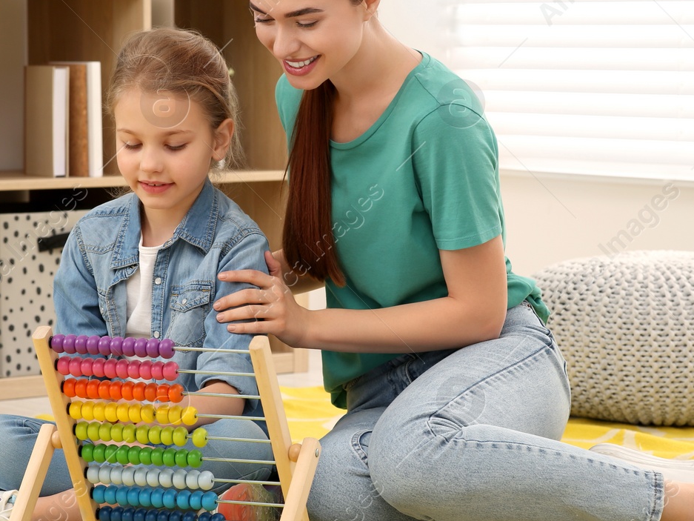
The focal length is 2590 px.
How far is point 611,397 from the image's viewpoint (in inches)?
198

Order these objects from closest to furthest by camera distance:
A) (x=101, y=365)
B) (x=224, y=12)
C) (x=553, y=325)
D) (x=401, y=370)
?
(x=101, y=365)
(x=401, y=370)
(x=553, y=325)
(x=224, y=12)

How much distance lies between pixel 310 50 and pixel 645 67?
334 centimetres

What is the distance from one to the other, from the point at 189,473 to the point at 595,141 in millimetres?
3728

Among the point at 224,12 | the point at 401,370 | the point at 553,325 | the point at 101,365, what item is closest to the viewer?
the point at 101,365

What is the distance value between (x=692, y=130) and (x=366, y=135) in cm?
295

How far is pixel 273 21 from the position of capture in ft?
10.7

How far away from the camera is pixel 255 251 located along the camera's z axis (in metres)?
3.43

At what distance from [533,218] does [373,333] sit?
3720mm

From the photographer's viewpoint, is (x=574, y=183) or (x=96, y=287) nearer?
(x=96, y=287)

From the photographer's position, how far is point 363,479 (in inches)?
136

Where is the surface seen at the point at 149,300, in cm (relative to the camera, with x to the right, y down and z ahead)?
(-27, 5, 348)

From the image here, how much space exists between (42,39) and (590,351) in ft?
6.47

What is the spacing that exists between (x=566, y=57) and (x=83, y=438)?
3.85 m

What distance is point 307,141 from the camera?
11.8 feet

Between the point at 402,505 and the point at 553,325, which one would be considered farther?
the point at 553,325

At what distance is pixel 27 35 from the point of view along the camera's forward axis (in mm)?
6504

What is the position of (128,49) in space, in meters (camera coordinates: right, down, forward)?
(-0.29, -0.28, 3.44)

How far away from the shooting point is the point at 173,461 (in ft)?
10.4

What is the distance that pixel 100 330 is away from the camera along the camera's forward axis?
3.56 meters

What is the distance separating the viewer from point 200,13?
665 centimetres

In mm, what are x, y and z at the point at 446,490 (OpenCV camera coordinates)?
(123, 283, 3188)
